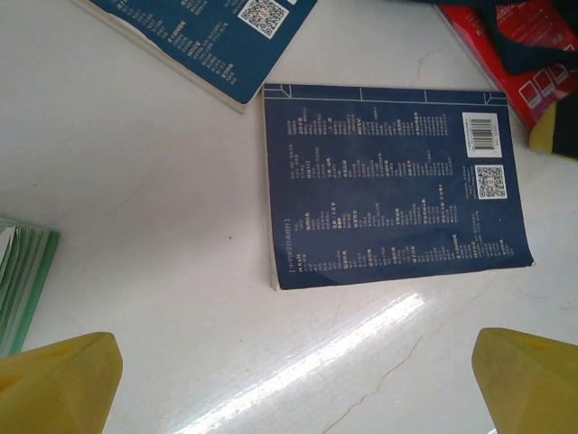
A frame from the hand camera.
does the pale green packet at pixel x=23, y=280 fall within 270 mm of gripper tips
yes
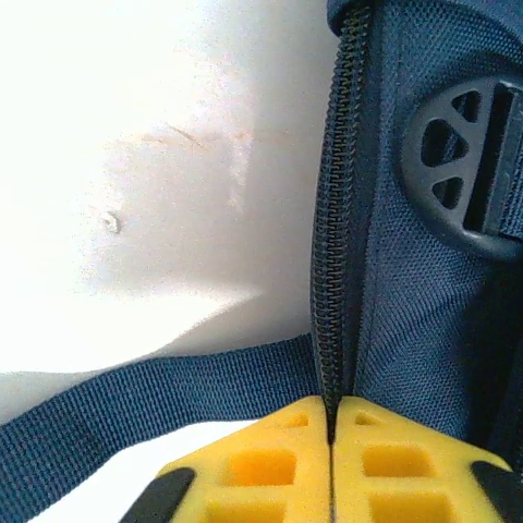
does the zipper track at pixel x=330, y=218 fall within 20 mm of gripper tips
no
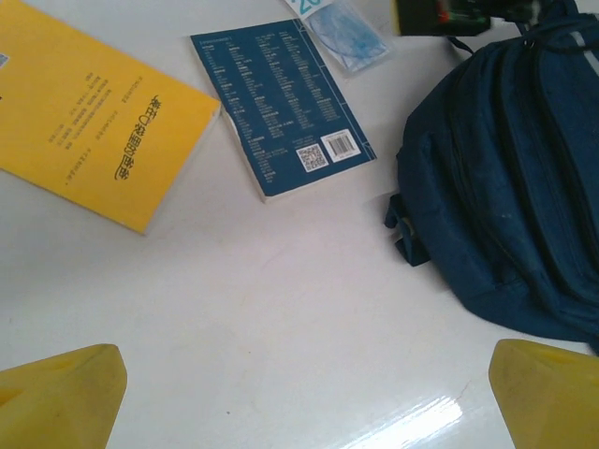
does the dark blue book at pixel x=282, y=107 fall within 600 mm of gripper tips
yes
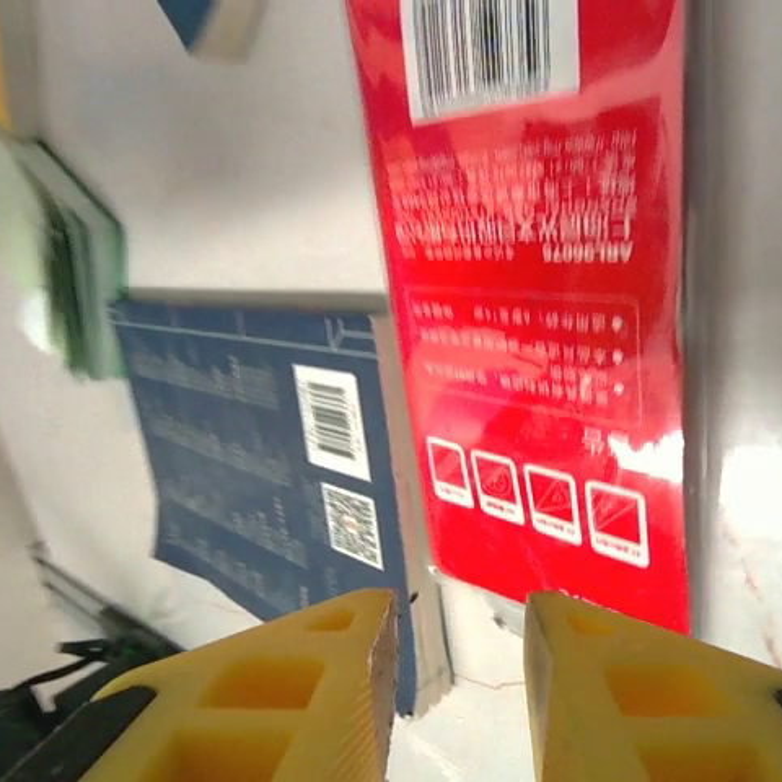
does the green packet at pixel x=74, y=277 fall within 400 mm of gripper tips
yes
